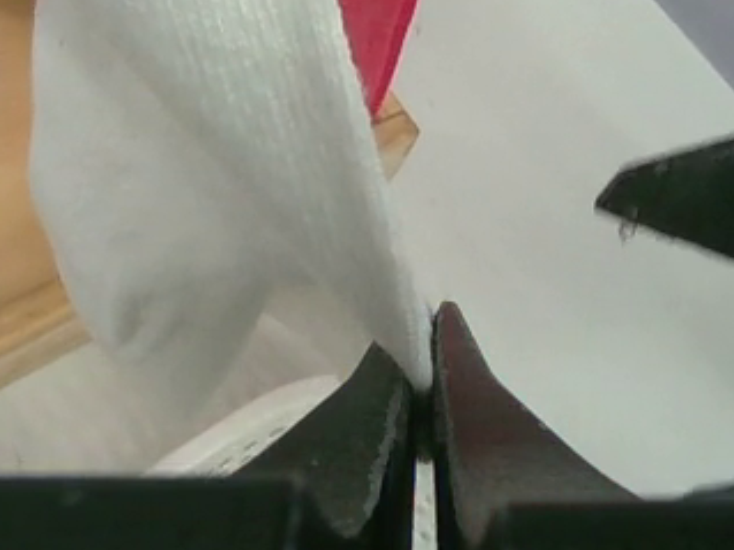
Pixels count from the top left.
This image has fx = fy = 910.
Is distance camera to pixel [714, 459] smaller than 20 cm? (Y/N) N
Depth of pixel [10, 88] from the viewer (cm)? No need to be exact. 46 cm
For this photo, is pixel [525, 279] or pixel [235, 17] closer to the camera? pixel [235, 17]
From where the camera sits, does pixel [376, 383] lie nearer than pixel [571, 353]? (Y/N) Y
Where along the depth axis is pixel [601, 141], counting from the camera (cm)? No need to be exact. 57 cm
Roughly how far is pixel [571, 353] from pixel [601, 141] in the actual scene (cm)? No need to be exact. 15 cm
